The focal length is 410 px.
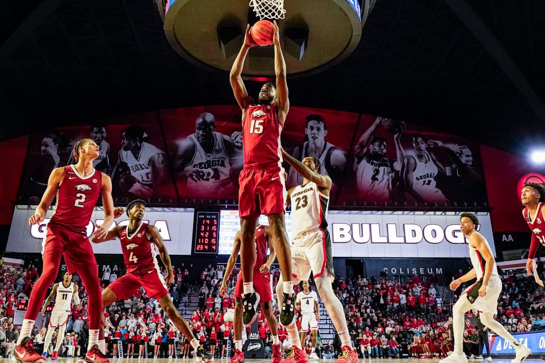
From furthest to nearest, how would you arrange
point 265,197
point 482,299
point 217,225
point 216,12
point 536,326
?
point 217,225 → point 536,326 → point 216,12 → point 482,299 → point 265,197

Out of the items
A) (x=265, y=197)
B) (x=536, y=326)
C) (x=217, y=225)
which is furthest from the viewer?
(x=217, y=225)

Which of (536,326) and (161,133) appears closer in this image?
(536,326)

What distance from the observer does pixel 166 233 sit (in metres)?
22.0

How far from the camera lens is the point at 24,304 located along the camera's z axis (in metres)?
17.4

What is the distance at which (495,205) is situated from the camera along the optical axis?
76.7ft

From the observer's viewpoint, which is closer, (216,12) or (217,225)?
(216,12)

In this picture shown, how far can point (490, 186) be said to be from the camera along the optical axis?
23625 mm

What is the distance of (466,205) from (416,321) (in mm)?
8375

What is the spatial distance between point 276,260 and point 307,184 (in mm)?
17267

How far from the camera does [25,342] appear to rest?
3.86 metres

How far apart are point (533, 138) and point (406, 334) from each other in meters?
12.7

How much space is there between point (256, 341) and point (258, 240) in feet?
27.0

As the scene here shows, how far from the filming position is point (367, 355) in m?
15.5

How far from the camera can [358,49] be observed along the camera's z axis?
742 inches

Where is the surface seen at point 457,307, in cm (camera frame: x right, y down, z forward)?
(250, 170, 559)

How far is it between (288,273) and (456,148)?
75.9 ft

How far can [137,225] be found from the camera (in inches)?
211

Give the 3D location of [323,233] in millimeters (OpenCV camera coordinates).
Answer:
(633, 640, 5086)

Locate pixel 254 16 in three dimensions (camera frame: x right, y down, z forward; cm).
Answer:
(-33, -298, 745)

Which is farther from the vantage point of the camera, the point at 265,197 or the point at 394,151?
the point at 394,151

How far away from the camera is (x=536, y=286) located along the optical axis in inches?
811

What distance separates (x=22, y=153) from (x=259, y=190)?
2358cm
